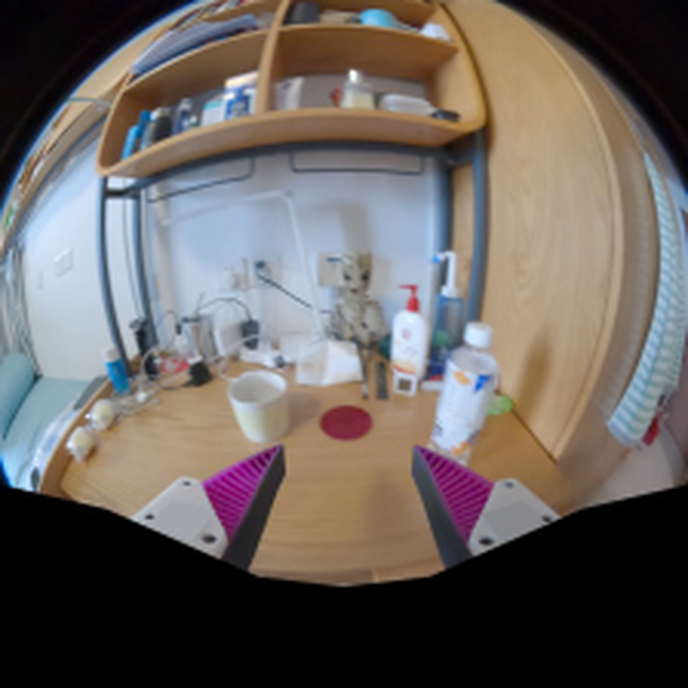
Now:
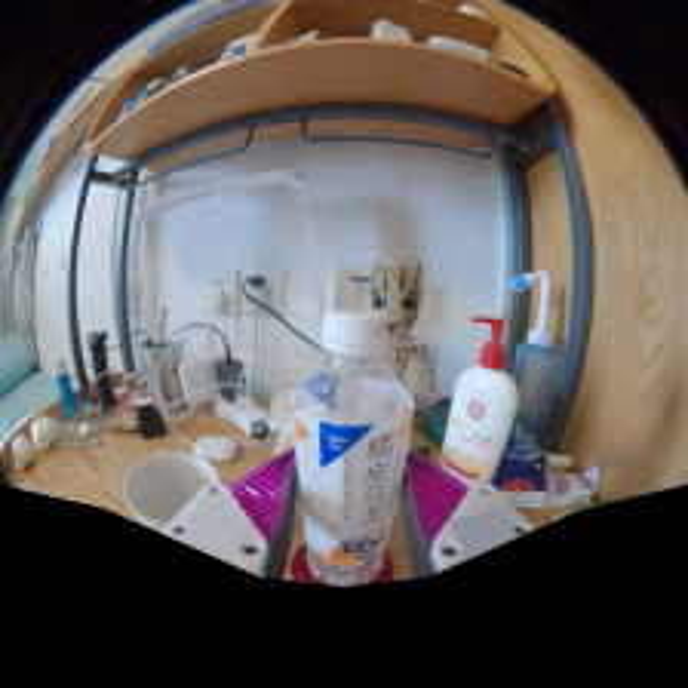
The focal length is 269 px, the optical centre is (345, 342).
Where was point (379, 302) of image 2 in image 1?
[347, 277]
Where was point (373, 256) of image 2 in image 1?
[341, 242]
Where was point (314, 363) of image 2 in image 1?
[304, 317]
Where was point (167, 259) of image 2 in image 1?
[182, 253]
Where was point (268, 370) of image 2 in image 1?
[272, 325]
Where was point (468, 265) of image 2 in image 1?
[405, 243]
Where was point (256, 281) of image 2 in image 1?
[259, 264]
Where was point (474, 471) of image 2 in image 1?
[410, 370]
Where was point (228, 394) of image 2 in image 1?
[252, 344]
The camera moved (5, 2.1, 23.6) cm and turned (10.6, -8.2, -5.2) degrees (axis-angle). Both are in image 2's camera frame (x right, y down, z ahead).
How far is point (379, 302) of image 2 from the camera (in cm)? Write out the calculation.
In image 1: (347, 277)
Lens distortion: small
Corrected for the turn = (347, 277) rotated by (-10.6, 8.2, 5.2) degrees = (389, 330)
Shift in y = 330 - 302 = 28 px
Pixels from centre = 330 - 342 = -12 px
Depth = (focal length * move down - pixels from centre * move ahead) / shift = (269 * 2.1 - (-12) * 23.6) / 28 = (564.9 - (-283.2)) / 28 = 848.1 / 28 = 30.3 cm
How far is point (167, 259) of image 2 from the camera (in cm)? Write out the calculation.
In image 1: (182, 253)
Lens distortion: too large to triangulate
Depth by eye ~ 46.4 cm
